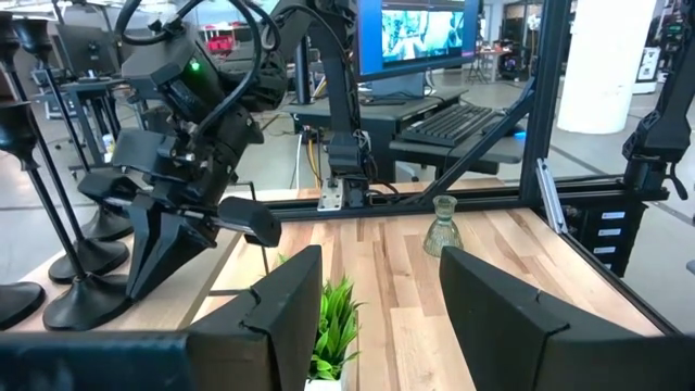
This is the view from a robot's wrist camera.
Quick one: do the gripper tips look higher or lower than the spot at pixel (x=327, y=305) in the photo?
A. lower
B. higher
B
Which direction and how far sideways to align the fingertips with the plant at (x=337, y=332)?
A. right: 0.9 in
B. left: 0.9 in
B
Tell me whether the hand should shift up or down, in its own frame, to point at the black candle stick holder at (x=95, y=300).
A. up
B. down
B
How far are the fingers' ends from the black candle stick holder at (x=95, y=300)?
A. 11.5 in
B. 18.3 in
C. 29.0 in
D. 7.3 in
A
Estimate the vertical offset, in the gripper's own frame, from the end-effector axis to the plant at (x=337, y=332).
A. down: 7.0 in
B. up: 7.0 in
A
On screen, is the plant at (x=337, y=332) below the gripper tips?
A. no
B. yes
B
